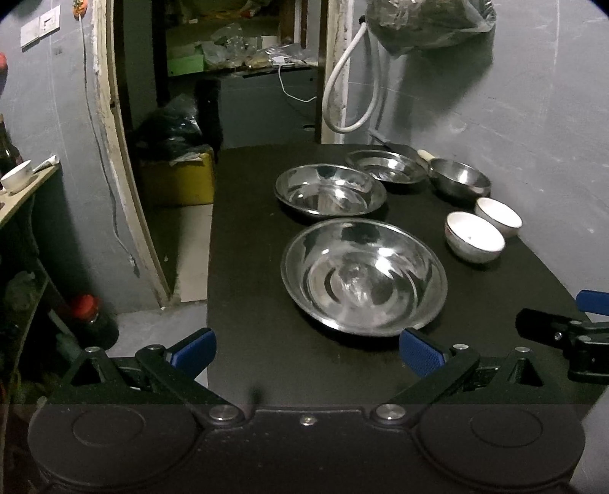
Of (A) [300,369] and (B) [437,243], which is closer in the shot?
(A) [300,369]

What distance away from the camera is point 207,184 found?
5.540ft

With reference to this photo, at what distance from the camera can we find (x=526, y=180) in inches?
13.93

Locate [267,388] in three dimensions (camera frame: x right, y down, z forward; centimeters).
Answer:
(-3.1, 9.6, 20.1)

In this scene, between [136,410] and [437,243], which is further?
[437,243]

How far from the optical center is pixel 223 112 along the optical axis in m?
1.051

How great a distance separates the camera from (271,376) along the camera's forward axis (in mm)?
210

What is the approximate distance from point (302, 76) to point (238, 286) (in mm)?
1114

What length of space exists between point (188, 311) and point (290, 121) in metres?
0.950

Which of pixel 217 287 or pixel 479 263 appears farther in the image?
pixel 479 263

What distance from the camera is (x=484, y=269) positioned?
31.9 centimetres

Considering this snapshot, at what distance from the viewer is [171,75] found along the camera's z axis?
1.393 meters

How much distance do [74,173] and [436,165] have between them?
104.3cm

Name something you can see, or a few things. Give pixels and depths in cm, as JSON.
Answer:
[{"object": "black table", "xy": [247, 236], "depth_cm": 34.7}, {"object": "steel bowl", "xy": [459, 183], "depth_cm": 40.4}, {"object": "doorway", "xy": [171, 113], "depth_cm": 144.9}]

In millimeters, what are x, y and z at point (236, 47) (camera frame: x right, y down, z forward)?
(-482, -1449, 1469)

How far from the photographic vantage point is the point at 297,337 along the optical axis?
0.785ft

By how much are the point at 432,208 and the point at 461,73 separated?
0.319 m

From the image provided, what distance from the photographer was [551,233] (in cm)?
32.2
